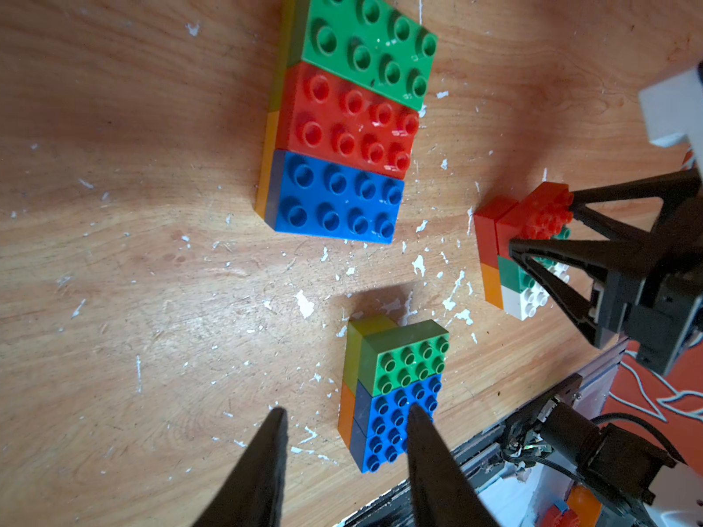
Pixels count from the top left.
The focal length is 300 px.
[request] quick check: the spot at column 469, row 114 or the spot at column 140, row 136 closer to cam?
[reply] Of the spot at column 469, row 114 and the spot at column 140, row 136, the lower depth value goes to the spot at column 140, row 136.
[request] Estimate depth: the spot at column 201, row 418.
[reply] As far as I can tell, the spot at column 201, row 418 is 7.1 in from the camera.
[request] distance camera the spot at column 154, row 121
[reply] The z-distance from the camera to the spot at column 154, row 121 is 4.9 in.
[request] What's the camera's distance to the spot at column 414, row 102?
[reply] The spot at column 414, row 102 is at a depth of 5.5 in.
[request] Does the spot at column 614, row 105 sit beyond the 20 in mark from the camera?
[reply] No.
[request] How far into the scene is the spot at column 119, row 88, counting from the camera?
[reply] From where the picture was taken, the spot at column 119, row 88 is about 4.5 in away.
